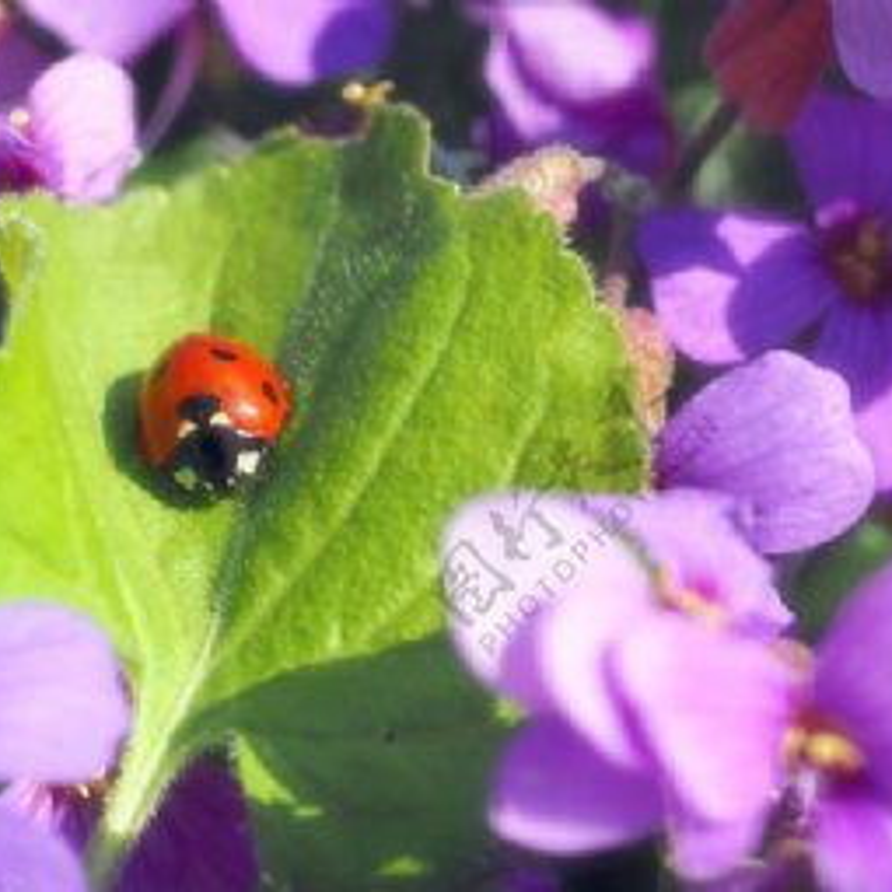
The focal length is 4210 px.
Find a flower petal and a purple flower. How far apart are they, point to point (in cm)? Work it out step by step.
Flower petal: at (5, 697), depth ≈ 14.7 cm
Purple flower: at (582, 638), depth ≈ 13.9 cm
Difference in the image plane ≈ 2.0 cm
Depth difference = 14.7 - 13.9 = 0.8 cm
Total distance = sqrt(difference in the image plane^2 + depth difference^2) = sqrt(2.0^2 + 0.8^2) = 2.2 cm
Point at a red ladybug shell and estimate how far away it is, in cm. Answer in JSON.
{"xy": [218, 383], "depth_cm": 16.2}
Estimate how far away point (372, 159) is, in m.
0.169
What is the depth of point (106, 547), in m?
0.164
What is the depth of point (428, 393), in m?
0.166
